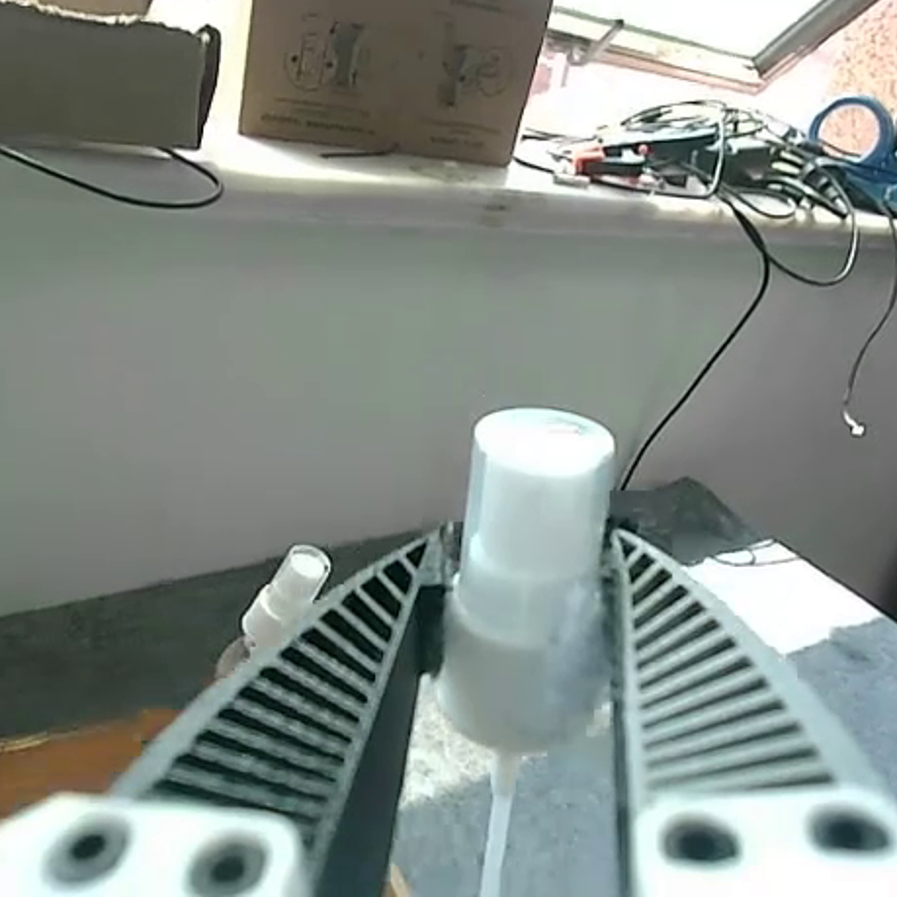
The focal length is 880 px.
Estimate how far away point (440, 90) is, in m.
0.52
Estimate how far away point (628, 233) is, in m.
0.58
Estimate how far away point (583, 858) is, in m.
0.41
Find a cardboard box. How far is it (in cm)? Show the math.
Position in the image: (0, 67)
Edge pixels: (19, 138), (36, 2)
Size in pixels = √((36 - 19)² + (138 - 2)²) = 137 px
Real size ≈ 5.1 cm
Distance from the camera = focal length × real size / size in pixels = 880 × 5.1 / 137 = 32.8 cm
